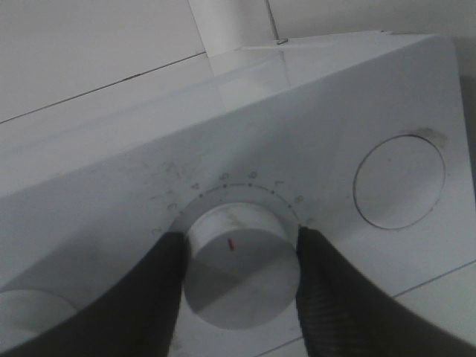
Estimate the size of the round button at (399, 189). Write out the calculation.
Physical size ≈ 3.5 cm
Edge pixels: (399, 137), (399, 227)
Size in pixels = 227 - 137 = 90 px
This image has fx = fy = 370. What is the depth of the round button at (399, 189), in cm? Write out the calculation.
Distance from the camera = focal length * physical size / size in pixels = 370 * 3.5 / 90 = 14.4 cm
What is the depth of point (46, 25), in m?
0.595
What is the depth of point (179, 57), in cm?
77.8
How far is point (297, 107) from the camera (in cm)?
12.1
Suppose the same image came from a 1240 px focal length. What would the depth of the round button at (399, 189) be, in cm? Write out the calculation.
Distance from the camera = focal length * physical size / size in pixels = 1240 * 3.5 / 90 = 48.2 cm
